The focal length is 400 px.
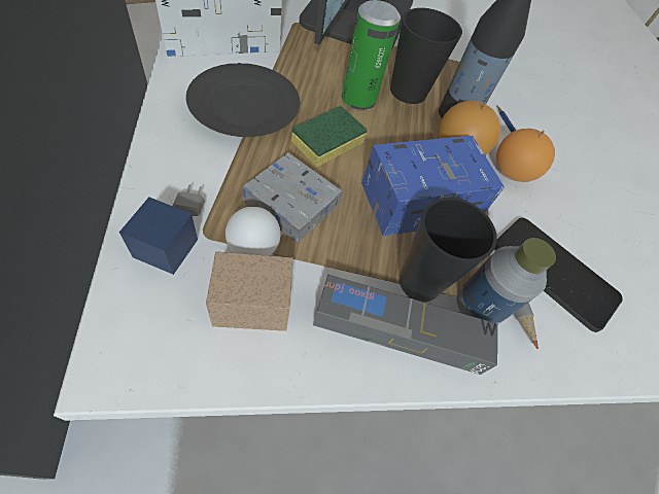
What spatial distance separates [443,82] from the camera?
663 millimetres

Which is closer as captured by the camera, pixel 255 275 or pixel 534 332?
pixel 255 275

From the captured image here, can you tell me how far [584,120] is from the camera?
66.6 centimetres

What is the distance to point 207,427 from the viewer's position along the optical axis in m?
0.923

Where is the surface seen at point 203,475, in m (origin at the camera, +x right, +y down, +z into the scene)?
(-0.273, 0.496, 0.873)

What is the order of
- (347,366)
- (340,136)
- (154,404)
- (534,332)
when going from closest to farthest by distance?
1. (154,404)
2. (347,366)
3. (534,332)
4. (340,136)

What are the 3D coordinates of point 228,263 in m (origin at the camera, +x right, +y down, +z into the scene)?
(-0.093, 0.016, 0.371)

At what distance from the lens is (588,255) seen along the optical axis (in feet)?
1.684

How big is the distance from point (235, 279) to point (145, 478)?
741 millimetres

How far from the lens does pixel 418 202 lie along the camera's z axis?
43.5cm

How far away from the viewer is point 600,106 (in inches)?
27.37

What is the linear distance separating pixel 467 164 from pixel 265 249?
0.834 feet

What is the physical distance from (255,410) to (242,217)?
0.595 feet

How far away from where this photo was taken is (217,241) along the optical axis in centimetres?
44.6

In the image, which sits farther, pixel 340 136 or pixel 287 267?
pixel 340 136

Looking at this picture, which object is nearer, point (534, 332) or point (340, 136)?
point (534, 332)

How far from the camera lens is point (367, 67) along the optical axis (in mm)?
532

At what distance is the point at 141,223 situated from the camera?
0.390 m

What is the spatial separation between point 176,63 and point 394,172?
1.259 feet

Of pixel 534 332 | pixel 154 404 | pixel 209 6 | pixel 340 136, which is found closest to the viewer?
pixel 154 404

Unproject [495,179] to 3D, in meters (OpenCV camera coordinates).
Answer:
(0.190, -0.077, 0.462)

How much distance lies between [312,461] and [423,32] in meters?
0.884

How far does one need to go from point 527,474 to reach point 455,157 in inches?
34.71
